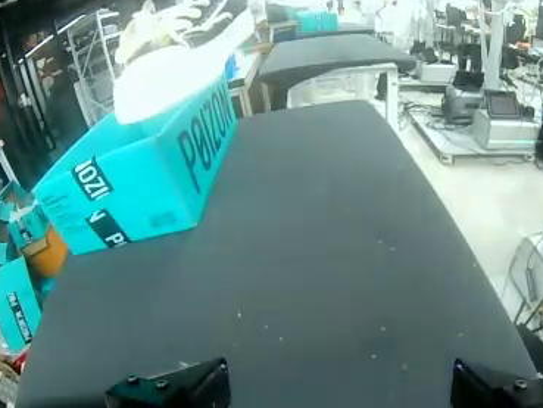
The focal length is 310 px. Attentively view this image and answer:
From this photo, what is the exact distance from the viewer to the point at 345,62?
1.23m

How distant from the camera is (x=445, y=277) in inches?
11.61

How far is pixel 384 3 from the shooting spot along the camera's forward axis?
4011 millimetres

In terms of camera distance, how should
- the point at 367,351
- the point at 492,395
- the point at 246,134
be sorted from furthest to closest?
the point at 246,134 > the point at 367,351 > the point at 492,395

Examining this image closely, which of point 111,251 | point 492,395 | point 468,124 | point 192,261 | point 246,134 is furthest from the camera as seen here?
point 468,124

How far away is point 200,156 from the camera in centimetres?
52.0

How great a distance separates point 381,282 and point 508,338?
0.496 ft

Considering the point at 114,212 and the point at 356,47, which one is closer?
the point at 114,212

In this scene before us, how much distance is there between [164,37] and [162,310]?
0.30 m

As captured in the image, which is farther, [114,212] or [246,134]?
[246,134]

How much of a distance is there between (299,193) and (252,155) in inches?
7.12

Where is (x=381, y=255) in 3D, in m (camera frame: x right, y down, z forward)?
(0.128, 0.059, 0.343)

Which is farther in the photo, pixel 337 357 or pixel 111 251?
pixel 111 251

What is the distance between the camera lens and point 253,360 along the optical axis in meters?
0.28

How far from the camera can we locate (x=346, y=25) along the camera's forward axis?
2608mm

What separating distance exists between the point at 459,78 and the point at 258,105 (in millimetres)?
1590

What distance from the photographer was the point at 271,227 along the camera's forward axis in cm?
42.8

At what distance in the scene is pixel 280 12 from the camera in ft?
15.51

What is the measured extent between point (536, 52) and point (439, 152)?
115.9 cm

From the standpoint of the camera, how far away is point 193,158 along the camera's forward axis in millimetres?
485

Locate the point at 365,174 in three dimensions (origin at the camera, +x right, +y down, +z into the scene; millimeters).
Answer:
(149, -49, 483)

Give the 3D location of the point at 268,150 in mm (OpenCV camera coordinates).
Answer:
(-8, -105, 617)

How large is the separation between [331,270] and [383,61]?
118.4 cm
